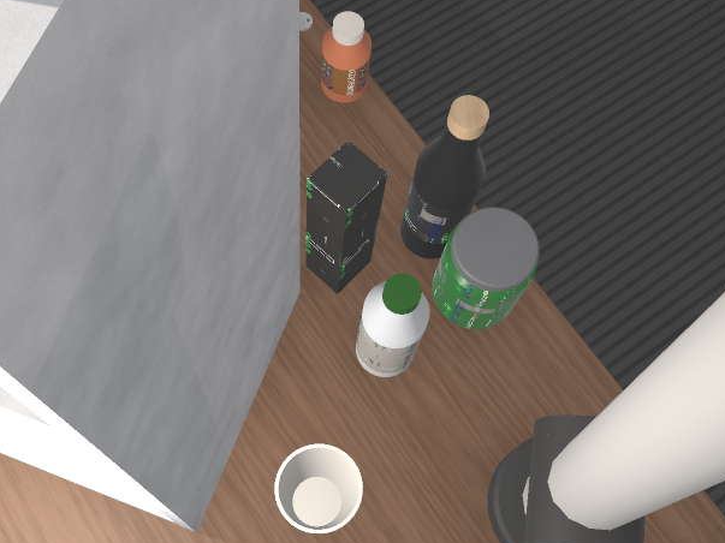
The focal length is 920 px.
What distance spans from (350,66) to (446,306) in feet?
0.833

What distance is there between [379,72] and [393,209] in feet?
2.879

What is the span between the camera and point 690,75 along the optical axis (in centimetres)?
178.6

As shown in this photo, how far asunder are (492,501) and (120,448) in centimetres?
43.6

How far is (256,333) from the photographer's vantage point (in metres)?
0.726

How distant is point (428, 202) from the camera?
2.620 ft

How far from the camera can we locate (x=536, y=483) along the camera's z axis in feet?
2.356

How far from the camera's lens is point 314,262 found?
0.868 metres

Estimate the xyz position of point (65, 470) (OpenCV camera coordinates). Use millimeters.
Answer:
(-257, 172, 799)

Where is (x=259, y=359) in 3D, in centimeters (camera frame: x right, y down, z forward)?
(-8.8, 7.5, 79.0)

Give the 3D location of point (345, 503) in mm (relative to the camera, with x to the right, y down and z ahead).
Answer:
(-14, 199, 790)

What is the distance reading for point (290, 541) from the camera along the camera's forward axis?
806 millimetres

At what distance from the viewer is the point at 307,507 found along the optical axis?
0.813 meters

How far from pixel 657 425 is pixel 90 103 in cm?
30.5

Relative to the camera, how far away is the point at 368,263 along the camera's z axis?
902mm

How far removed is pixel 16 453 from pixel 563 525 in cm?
46.5

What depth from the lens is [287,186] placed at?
2.058 feet
